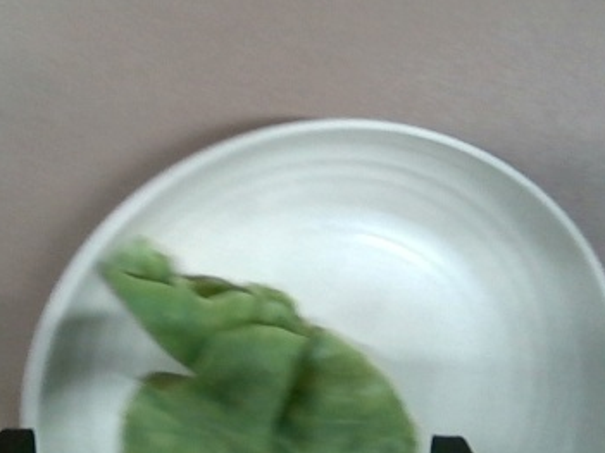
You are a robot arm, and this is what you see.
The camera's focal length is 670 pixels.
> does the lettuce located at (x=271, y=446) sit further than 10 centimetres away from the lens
yes
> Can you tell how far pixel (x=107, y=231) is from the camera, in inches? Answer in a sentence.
The distance from the camera to pixel (x=107, y=231) is 7.8 inches.
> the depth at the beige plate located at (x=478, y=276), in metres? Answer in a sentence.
Measured from the camera, the beige plate located at (x=478, y=276) is 0.233 metres away.
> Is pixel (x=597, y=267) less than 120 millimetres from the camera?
no
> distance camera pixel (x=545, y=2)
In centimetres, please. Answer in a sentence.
Seen from the camera, pixel (x=545, y=2) lies at a depth of 22.7 centimetres.
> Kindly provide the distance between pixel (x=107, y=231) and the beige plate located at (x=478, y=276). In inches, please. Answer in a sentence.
The real-world distance between pixel (x=107, y=231) and the beige plate located at (x=478, y=276) is approximately 4.9 inches.
